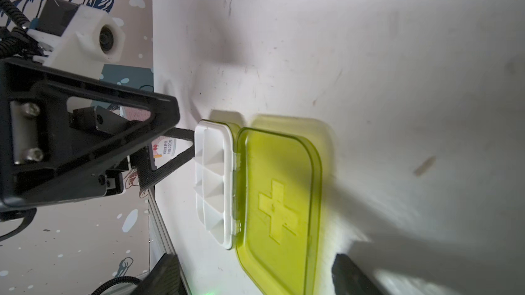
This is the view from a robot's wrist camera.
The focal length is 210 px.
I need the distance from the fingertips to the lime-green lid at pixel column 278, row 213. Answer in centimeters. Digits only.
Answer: 3.8
